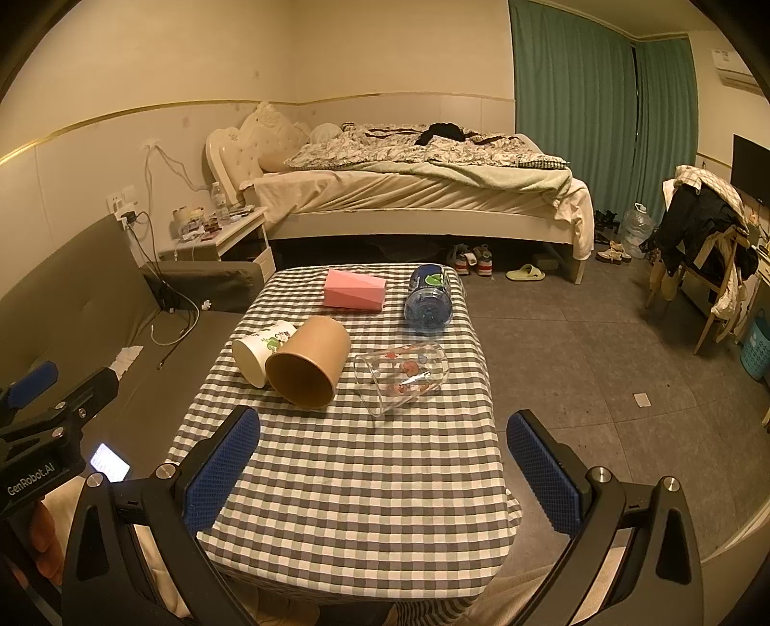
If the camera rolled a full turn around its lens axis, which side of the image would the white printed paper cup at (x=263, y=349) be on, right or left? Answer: left
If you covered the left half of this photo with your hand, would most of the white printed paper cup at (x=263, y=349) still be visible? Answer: no
